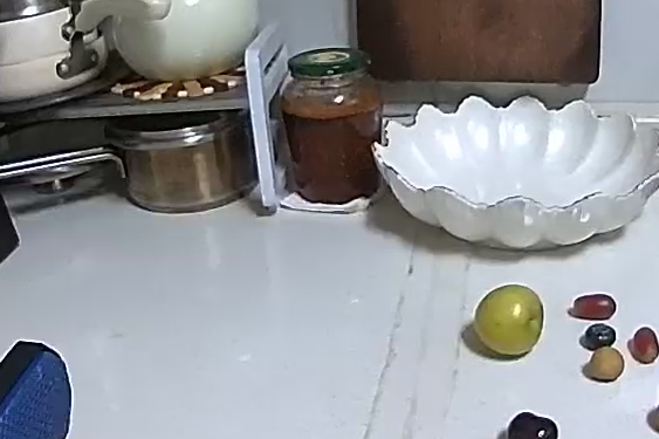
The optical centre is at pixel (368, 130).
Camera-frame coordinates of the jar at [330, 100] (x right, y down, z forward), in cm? (-3.2, -4.0, 69.0)
